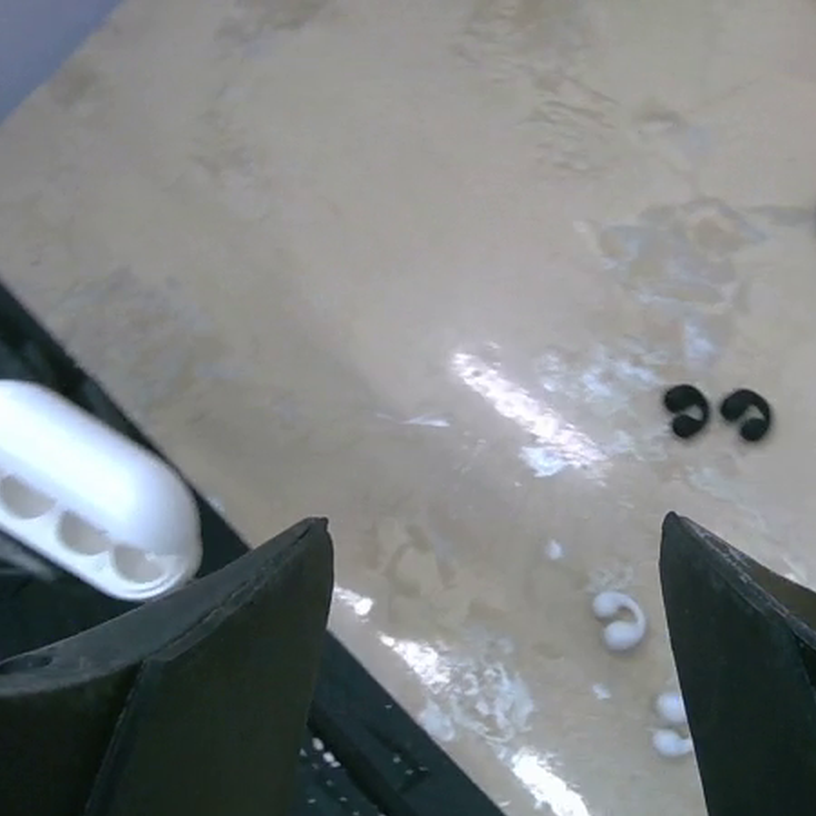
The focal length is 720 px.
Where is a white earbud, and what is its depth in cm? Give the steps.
Position in the image: (621, 633)
Edges: (610, 591), (631, 647)
Size in the image = sqrt((631 - 610)**2 + (647 - 591)**2) = 60 px
Real size ~ 2.7 cm
Depth = focal length * real size / size in the image = 720 * 2.7 / 60 = 32.4 cm
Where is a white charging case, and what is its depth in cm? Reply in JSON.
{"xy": [20, 454], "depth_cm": 15.5}
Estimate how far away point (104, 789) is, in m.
0.064
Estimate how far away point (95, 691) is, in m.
0.063
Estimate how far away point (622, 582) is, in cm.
34.5
